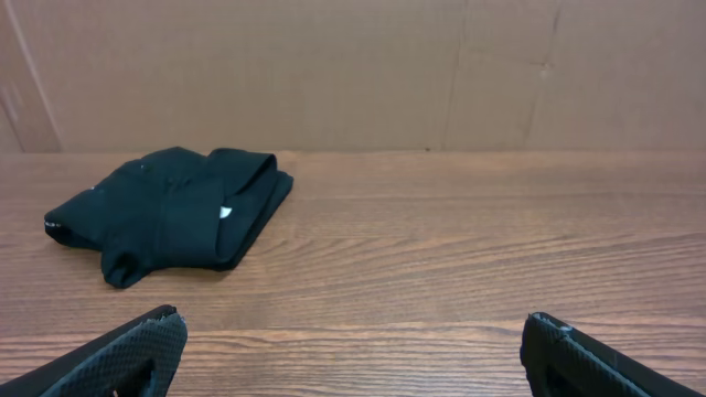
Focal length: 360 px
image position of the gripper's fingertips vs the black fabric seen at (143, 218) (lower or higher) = lower
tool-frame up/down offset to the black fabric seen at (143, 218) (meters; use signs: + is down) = 0.103
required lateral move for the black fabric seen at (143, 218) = left
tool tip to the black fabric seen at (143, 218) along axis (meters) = 0.241
